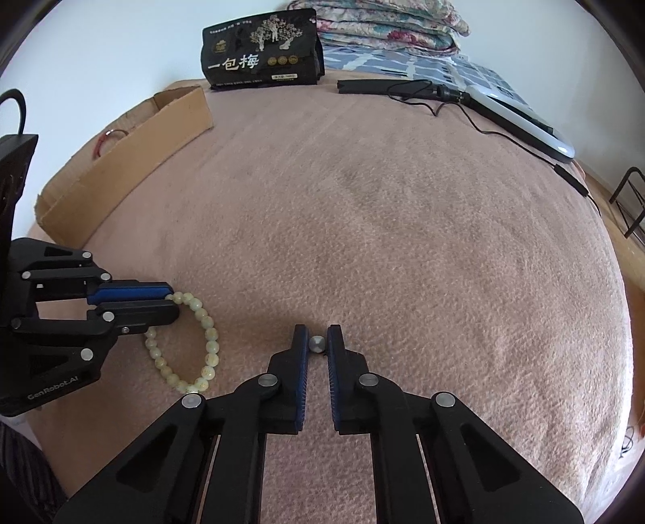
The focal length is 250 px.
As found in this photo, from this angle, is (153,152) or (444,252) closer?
(444,252)

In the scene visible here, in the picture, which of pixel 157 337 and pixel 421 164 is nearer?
pixel 157 337

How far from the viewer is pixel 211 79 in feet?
1.154

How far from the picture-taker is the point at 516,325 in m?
0.116

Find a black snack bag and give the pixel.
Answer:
(262, 53)

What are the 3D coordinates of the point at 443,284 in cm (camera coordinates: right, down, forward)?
(7.5, 1.0, 13.5)

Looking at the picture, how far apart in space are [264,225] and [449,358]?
14.2 cm

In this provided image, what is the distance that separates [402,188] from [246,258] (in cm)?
12.8

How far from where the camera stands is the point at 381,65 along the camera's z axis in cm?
49.0

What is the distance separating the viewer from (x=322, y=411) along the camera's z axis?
0.105 m

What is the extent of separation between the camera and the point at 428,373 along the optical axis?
0.361ft

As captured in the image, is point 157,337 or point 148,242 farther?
point 148,242

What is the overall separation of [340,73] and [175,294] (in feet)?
1.537

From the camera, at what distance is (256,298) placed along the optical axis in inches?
5.45

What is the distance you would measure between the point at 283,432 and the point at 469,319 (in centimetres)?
11.6

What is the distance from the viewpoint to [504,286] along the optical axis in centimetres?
13.0

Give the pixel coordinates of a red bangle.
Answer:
(106, 135)

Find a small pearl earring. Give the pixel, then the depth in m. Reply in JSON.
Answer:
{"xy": [317, 343], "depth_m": 0.120}

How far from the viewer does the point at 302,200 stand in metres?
0.178

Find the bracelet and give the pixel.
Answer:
(201,346)

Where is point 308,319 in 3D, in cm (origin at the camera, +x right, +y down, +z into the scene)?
(-0.5, 2.7, 13.0)
